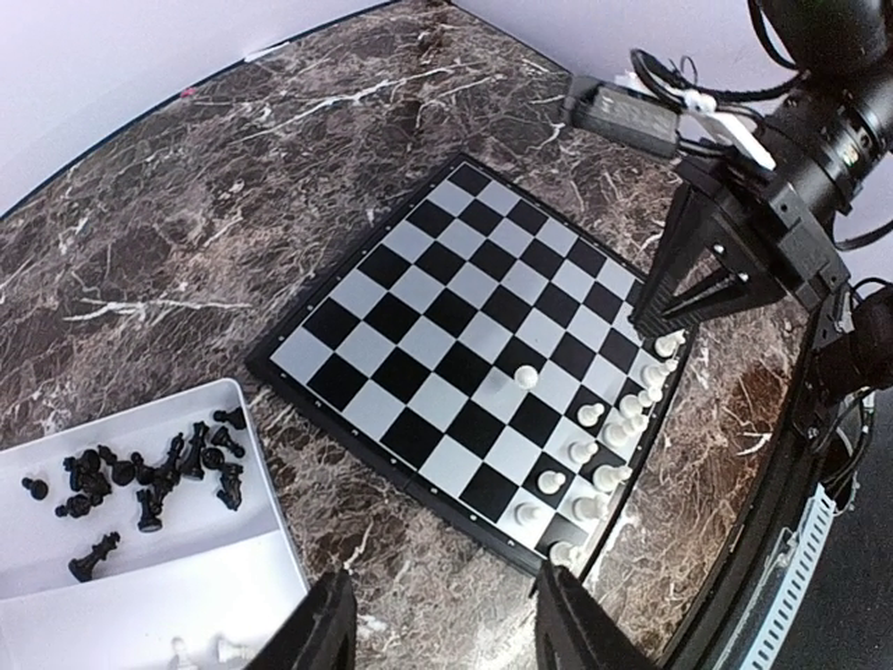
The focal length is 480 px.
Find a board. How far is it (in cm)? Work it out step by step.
Position in the image: (476, 285)
Endpoints: (348, 255), (640, 466)
Size in the image = sqrt((640 - 348)^2 + (466 - 255)^2) = 360 px
Real size ≈ 27.8 cm
Distance from the camera = focal length * real size / size in the image = 480 * 27.8 / 360 = 37.1 cm
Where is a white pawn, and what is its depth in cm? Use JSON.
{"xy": [609, 478], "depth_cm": 31.2}
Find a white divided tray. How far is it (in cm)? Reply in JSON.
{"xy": [218, 572], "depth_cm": 26.7}
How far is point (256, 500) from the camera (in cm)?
29.3
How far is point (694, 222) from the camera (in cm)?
19.6
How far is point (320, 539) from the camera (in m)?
0.293
